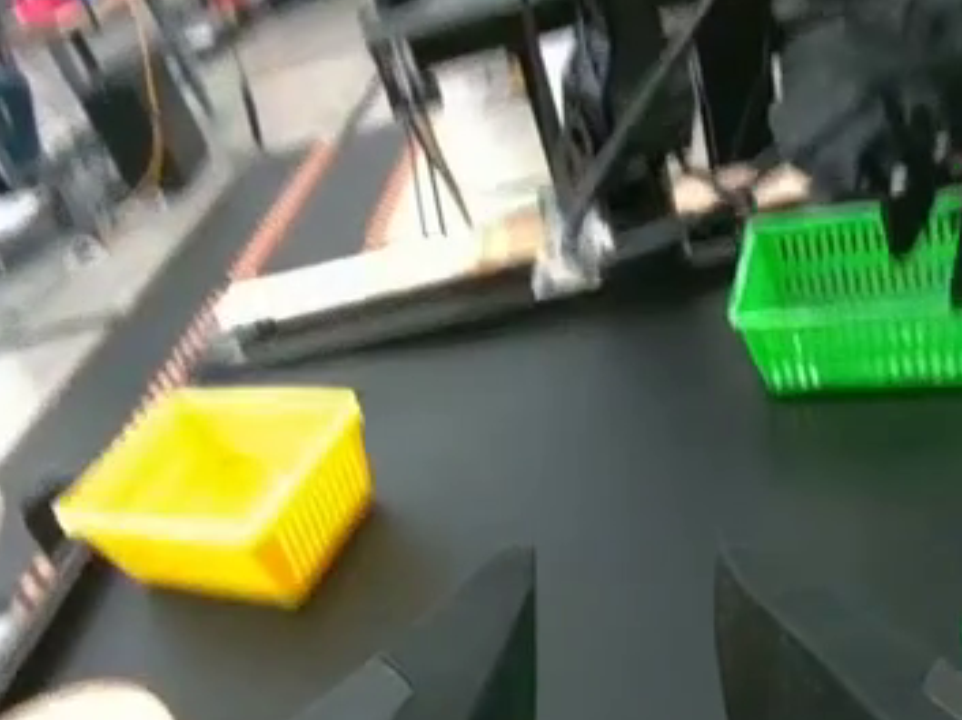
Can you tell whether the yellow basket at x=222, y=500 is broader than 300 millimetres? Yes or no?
No.
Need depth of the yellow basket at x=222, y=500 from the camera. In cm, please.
Maybe 57.0 centimetres.
